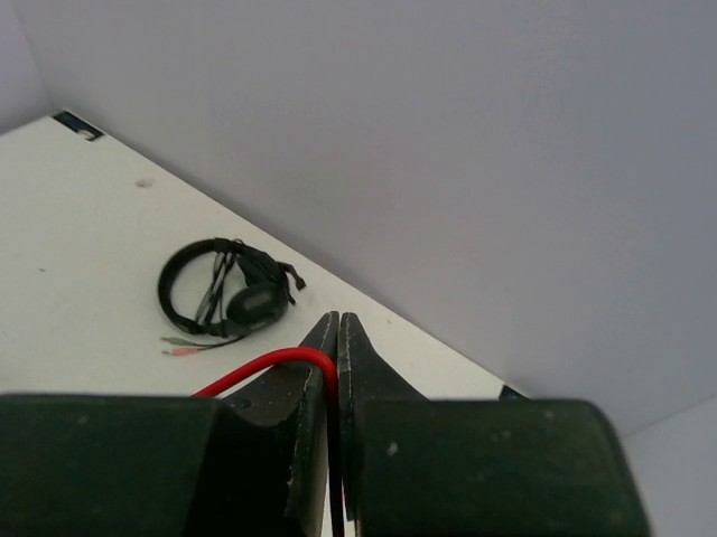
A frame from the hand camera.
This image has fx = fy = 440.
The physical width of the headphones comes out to 0.20 metres.
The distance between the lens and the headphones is 0.62 metres.
